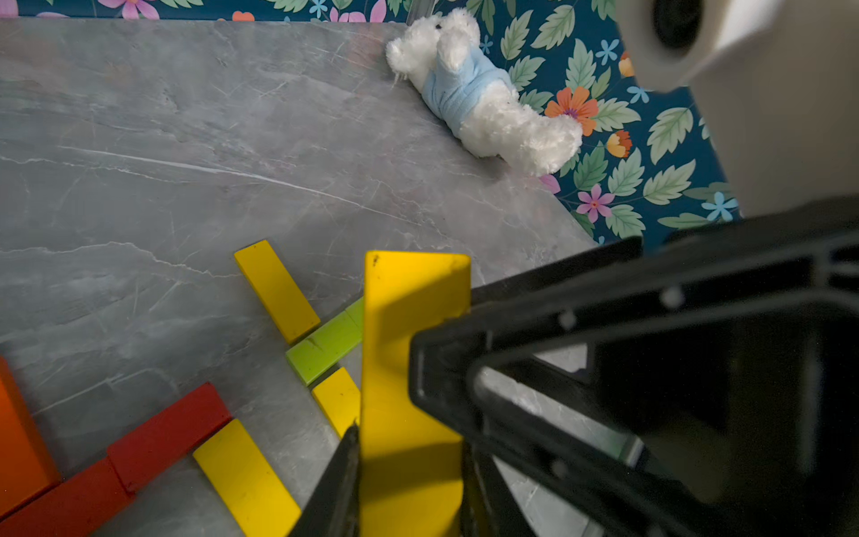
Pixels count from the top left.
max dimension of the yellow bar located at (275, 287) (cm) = 9.0
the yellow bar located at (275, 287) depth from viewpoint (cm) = 26.2
